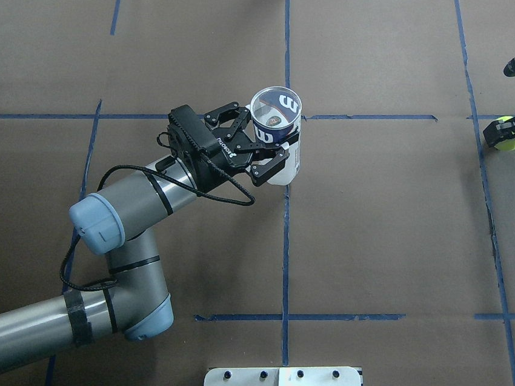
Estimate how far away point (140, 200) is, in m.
0.543
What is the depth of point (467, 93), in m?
0.924
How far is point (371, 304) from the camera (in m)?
0.764
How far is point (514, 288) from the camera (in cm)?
77.6
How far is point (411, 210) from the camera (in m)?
0.825
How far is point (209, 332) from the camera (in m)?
0.745
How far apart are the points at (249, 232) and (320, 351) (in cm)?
24.7
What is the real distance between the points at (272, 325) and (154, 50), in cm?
64.1
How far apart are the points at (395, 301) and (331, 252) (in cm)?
14.4
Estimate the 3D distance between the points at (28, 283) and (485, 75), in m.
1.004
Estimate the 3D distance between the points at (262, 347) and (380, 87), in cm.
57.8
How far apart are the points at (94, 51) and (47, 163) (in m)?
0.273
